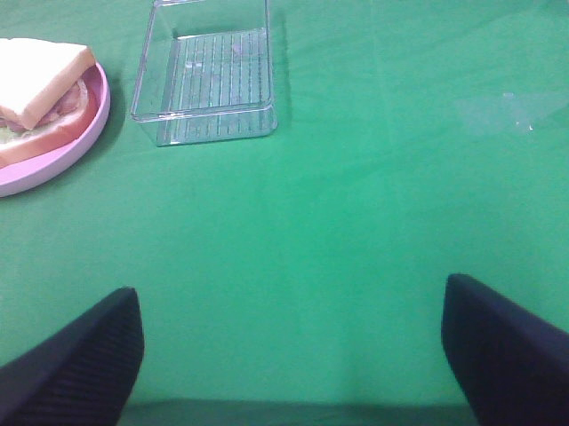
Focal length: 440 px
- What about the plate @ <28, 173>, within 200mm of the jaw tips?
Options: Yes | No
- No
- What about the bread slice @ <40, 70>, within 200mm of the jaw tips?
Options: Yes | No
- No
